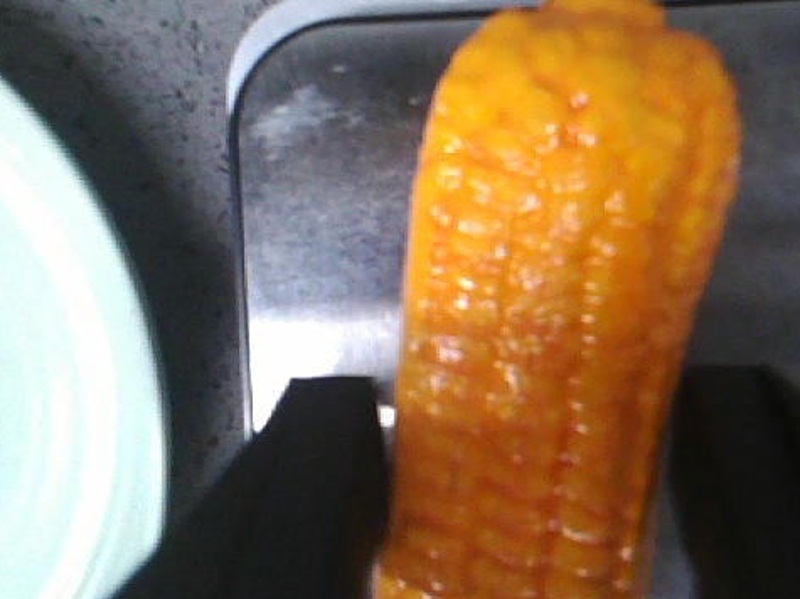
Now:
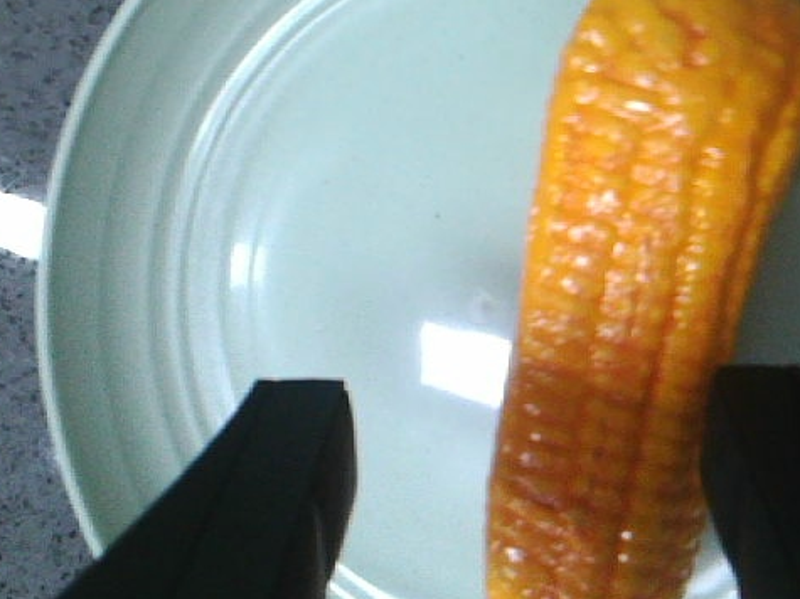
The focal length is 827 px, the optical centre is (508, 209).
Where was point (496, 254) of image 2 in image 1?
out of view
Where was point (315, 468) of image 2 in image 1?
on the gripper
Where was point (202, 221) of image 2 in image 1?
out of view
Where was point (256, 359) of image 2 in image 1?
out of view
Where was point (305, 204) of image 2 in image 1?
out of view
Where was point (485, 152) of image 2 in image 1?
out of view
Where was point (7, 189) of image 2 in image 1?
out of view
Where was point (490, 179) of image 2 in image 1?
out of view
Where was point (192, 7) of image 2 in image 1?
out of view
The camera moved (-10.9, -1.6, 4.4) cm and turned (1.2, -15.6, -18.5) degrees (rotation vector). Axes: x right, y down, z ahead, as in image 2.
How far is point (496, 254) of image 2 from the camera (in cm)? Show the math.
Match in image 1: out of view, so can't triangulate
Depth by eye ≈ 17.9 cm
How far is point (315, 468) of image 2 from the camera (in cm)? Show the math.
Match in image 1: it moves with the camera, so can't triangulate
Depth by eye ≈ 9.4 cm
